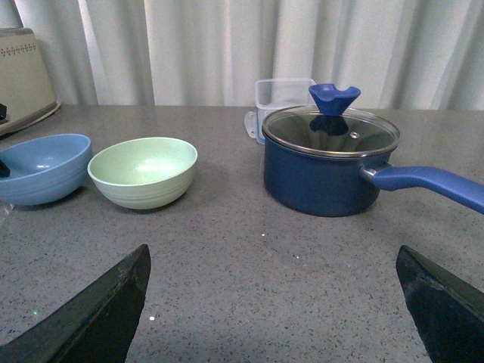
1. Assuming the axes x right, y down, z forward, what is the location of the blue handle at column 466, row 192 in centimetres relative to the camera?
(17.9, 0.6, 23.8)
